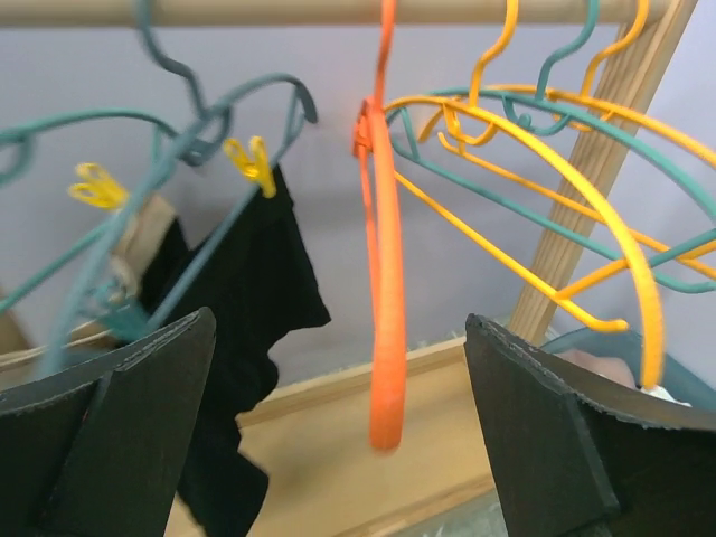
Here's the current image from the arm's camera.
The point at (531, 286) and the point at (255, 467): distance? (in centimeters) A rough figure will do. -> Taking depth into account, the point at (531, 286) and the point at (255, 467) are 37 centimeters apart.
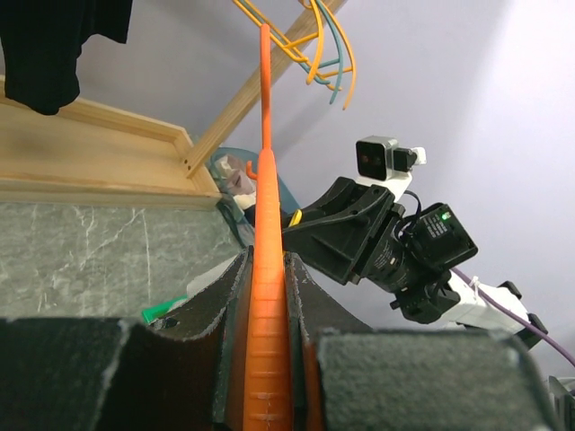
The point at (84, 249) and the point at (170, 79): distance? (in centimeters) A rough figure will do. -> Taking depth into account, the point at (84, 249) and the point at (170, 79) are 48 centimeters apart.
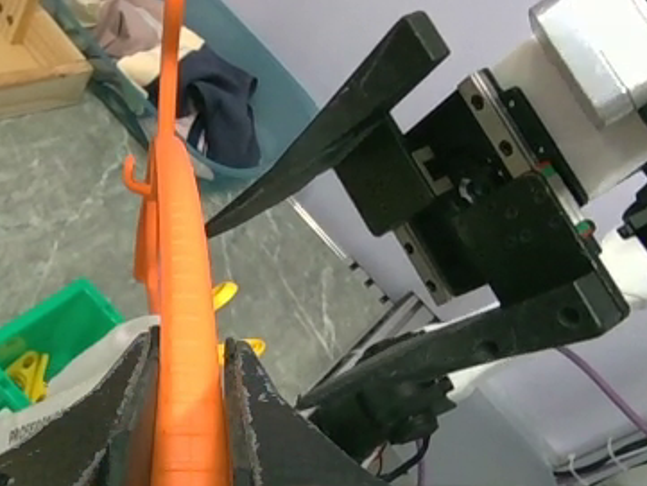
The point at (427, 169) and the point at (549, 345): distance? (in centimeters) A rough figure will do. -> Taking depth into account, the point at (427, 169) and the point at (549, 345) are 9 centimeters apart.
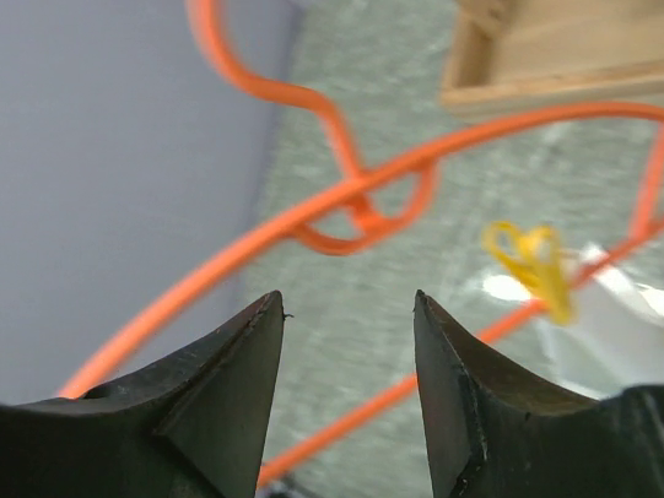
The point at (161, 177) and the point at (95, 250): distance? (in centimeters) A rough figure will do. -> Taking depth into account, the point at (161, 177) and the point at (95, 250) are 13 centimeters apart.
